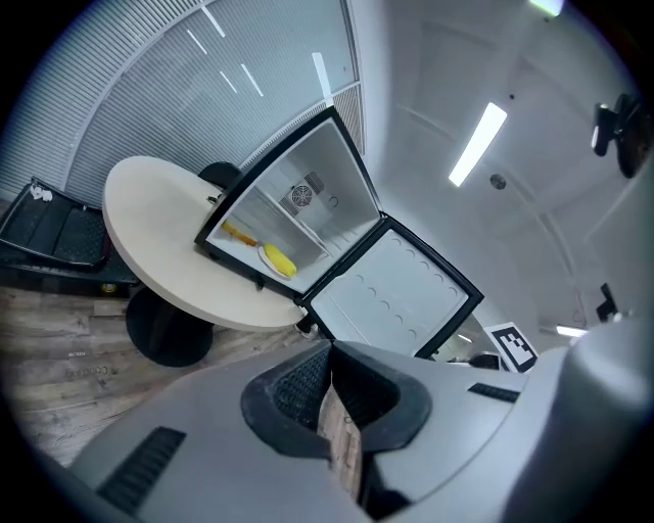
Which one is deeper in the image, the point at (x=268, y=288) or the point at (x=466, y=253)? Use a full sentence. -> Between the point at (x=268, y=288) and the point at (x=466, y=253), the one that lies farther from the camera is the point at (x=466, y=253).
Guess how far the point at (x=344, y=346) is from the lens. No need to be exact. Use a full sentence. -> The point at (x=344, y=346) has a depth from the camera of 9 cm.
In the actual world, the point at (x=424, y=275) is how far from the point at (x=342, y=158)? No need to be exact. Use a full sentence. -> The straight-line distance between the point at (x=424, y=275) and the point at (x=342, y=158) is 41 cm.
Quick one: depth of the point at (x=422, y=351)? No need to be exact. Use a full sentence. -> From where the picture was taken, the point at (x=422, y=351) is about 35 cm away.
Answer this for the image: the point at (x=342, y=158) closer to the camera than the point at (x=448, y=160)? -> yes
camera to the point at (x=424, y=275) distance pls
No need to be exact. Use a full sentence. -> The depth of the point at (x=424, y=275) is 42 cm.
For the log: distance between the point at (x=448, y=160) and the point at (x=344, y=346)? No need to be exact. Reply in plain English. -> Straight-line distance, the point at (x=448, y=160) to the point at (x=344, y=346): 280 cm.
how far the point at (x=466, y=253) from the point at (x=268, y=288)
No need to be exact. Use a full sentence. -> The direct distance between the point at (x=466, y=253) and the point at (x=268, y=288) works out to 316 cm.
